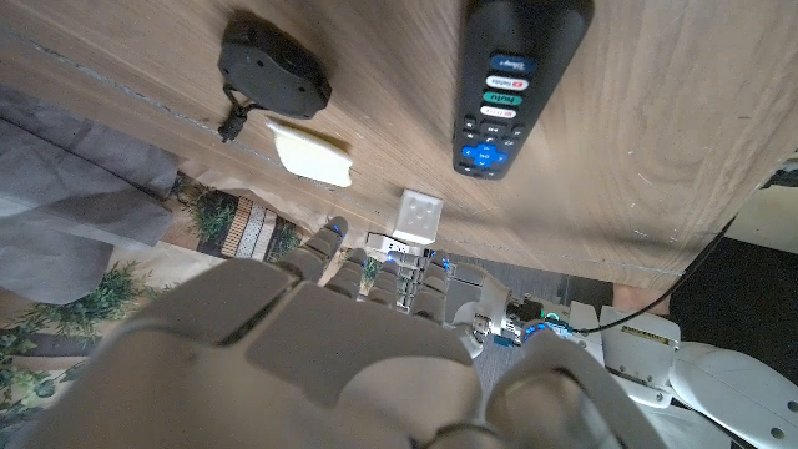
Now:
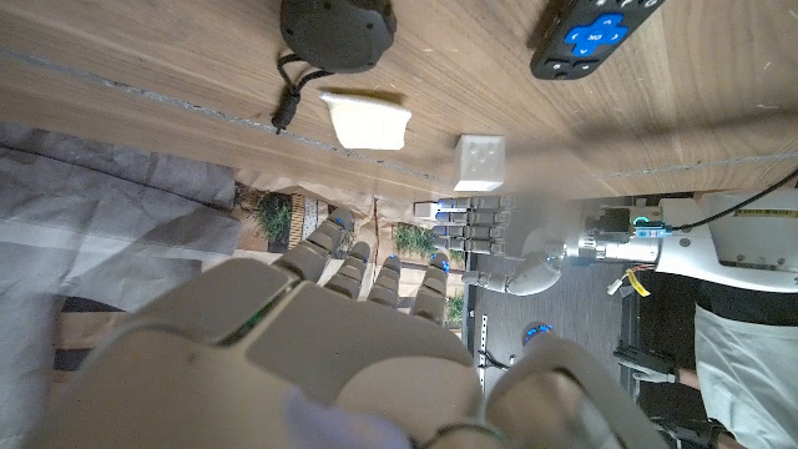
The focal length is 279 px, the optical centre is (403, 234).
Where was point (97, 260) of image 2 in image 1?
out of view
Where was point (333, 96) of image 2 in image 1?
[279, 127]
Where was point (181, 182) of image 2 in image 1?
[114, 157]
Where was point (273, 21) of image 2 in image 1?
[218, 53]
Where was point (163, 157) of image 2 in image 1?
[99, 127]
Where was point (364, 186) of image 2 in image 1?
[320, 206]
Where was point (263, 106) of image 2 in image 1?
[211, 114]
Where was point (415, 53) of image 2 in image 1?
[355, 116]
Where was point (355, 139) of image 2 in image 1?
[300, 168]
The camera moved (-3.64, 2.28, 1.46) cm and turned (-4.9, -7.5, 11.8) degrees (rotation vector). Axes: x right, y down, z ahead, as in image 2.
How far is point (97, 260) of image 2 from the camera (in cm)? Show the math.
Same point in image 1: out of view, so can't triangulate
Depth by eye ≈ 45.2 cm
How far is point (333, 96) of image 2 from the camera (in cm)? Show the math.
Same point in image 1: (279, 127)
Lens distortion: small, but non-square pixels can throw off triangulation
Depth by eye ≈ 24.9 cm
